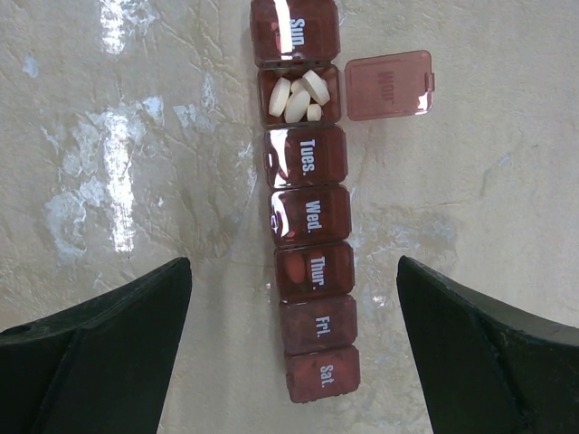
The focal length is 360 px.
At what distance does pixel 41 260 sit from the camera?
0.564 feet

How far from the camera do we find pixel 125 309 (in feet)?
0.30

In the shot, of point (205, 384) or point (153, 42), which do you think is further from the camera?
point (205, 384)

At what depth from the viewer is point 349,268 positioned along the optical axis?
18.1cm

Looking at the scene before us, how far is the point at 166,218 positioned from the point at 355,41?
0.442ft

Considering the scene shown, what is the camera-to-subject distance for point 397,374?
0.22 m

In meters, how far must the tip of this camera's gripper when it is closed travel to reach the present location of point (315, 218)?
0.03

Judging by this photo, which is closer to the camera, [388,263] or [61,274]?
[61,274]

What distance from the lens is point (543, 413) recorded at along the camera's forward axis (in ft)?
0.21

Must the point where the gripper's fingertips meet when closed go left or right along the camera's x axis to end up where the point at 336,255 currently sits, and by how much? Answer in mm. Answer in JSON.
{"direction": "right", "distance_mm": 21}

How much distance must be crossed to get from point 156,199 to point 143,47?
7.2cm

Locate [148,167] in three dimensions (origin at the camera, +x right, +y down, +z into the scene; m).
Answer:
(-0.073, -0.027, 0.175)

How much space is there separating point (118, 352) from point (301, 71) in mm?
135

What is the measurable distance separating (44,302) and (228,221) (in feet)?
0.33

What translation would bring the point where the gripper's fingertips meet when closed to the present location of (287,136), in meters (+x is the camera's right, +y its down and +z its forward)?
(-0.003, -0.057, 0.014)

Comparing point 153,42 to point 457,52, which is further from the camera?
point 457,52

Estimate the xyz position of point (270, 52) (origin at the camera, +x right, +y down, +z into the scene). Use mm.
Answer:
(-11, -75, 157)

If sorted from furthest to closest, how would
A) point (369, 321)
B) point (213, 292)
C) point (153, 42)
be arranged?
point (369, 321)
point (213, 292)
point (153, 42)

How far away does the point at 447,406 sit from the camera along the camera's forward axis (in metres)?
0.10

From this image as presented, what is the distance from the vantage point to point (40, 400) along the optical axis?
63mm

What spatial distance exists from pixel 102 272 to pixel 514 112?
0.25m

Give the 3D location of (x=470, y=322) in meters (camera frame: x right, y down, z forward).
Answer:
(0.043, 0.024, 0.087)

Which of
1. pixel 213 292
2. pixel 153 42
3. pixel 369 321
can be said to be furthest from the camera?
pixel 369 321

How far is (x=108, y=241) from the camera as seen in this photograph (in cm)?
17.7

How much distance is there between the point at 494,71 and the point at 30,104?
24.3cm

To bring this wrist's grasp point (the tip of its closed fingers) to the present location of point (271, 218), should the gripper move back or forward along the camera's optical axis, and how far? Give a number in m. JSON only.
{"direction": "forward", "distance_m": 0.022}

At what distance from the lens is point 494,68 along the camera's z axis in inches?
8.02
